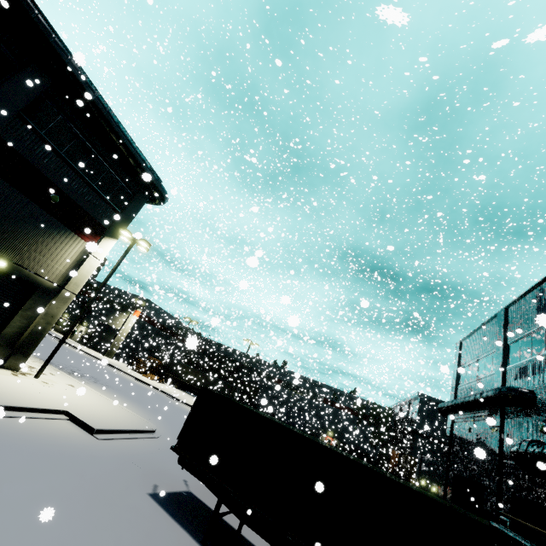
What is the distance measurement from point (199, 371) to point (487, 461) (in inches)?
1591

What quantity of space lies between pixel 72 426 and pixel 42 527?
282 inches

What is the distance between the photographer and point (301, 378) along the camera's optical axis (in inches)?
2258

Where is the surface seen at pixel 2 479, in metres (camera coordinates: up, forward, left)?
(-5.12, 6.79, 6.73)

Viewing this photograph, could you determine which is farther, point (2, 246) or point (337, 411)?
point (337, 411)

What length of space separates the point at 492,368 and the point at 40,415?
83.7 ft

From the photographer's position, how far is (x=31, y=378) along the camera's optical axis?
49.4 ft

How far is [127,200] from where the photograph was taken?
19.1 metres

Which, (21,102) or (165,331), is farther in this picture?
(165,331)

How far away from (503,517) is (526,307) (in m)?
18.9

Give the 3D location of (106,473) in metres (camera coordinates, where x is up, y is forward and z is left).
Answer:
(-6.78, 9.25, 5.65)

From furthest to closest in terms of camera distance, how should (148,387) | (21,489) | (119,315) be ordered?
1. (119,315)
2. (148,387)
3. (21,489)

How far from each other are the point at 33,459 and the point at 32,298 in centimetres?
1015

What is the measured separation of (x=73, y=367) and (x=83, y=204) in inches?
664

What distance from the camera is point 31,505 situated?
6348mm

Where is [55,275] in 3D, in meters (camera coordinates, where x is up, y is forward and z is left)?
(-0.17, 15.89, 12.69)

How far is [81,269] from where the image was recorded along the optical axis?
17.0 metres

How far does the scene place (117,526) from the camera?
6.91 meters

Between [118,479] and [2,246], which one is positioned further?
[2,246]

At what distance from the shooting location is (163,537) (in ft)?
23.9

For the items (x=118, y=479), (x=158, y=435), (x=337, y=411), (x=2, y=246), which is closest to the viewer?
(x=118, y=479)

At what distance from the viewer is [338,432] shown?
169 feet

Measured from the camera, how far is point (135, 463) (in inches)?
430
